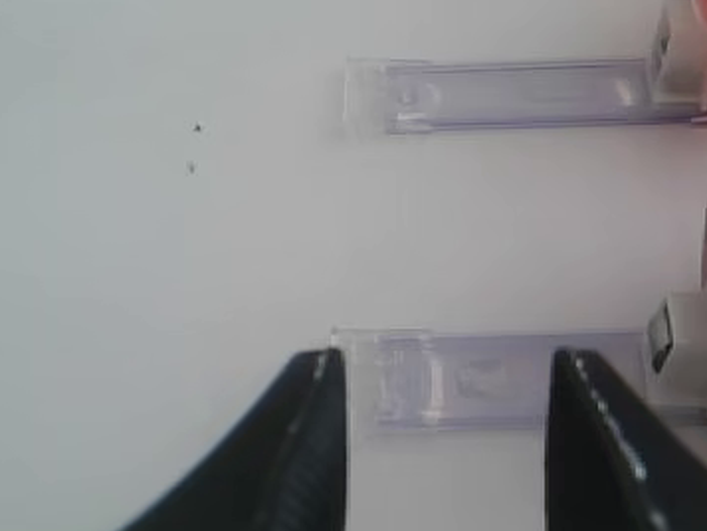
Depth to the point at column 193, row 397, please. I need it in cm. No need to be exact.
34 cm
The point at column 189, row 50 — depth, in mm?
426 mm
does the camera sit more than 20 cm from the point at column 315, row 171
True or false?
True
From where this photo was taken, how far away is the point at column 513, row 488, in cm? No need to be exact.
31 cm
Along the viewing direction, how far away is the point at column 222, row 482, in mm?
89 mm
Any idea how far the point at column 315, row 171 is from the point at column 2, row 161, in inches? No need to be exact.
5 in
